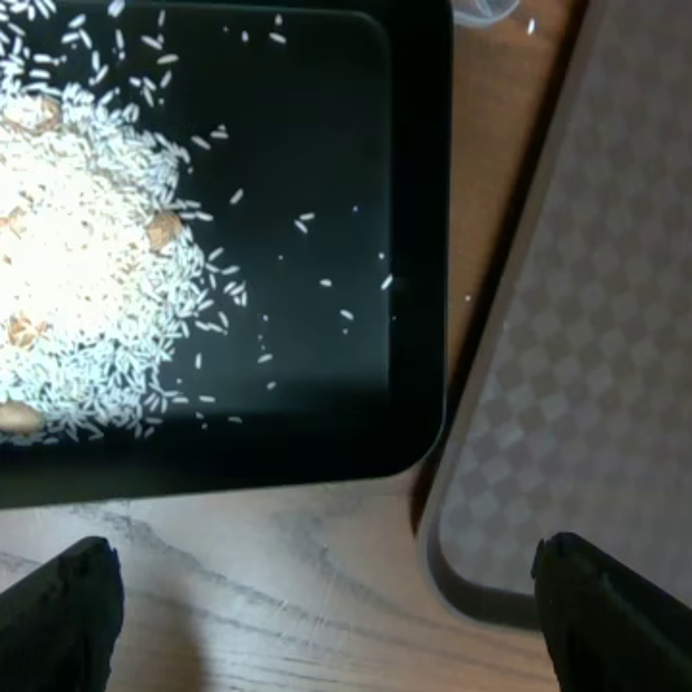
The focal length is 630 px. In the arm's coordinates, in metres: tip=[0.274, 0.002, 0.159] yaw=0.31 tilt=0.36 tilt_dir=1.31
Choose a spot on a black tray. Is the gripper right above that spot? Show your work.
Black tray: pixel (329, 104)
Where the gripper would land: (240, 368)
Offset right in the image ≈ 0.036 m
Offset up in the image ≈ 0.105 m
Image right, in the arm's axes = (cos(yaw), sin(yaw)) = (cos(0.31), sin(0.31)) = (0.952, 0.305)
Image up, in the arm's axes = (-sin(yaw), cos(yaw)) = (-0.305, 0.952)
Move = offset right * image right + offset up * image up = 0.036 * (0.952, 0.305) + 0.105 * (-0.305, 0.952) = (0.002, 0.111) m
Target = tip + move = (0.274, 0.002) + (0.002, 0.111) = (0.276, 0.113) m
Distance to move = sqrt(0.002^2 + 0.111^2) = 0.111 m
Lined up (within 0.02 m)? 0.111 >= 0.02, so no
